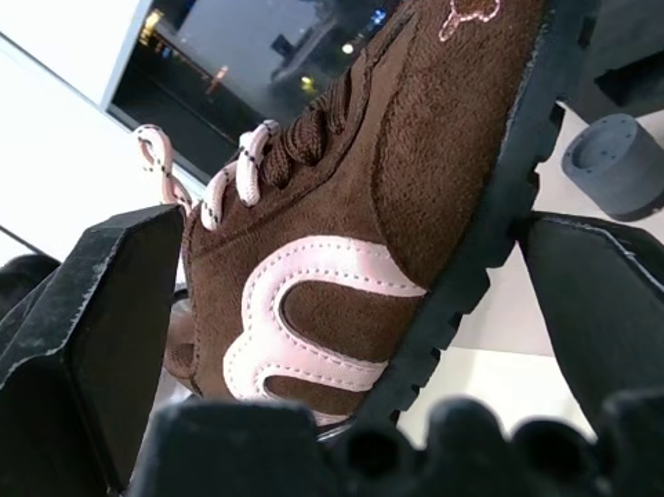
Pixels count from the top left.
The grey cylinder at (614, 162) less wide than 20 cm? Yep
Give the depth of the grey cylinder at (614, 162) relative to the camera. 39.8 cm
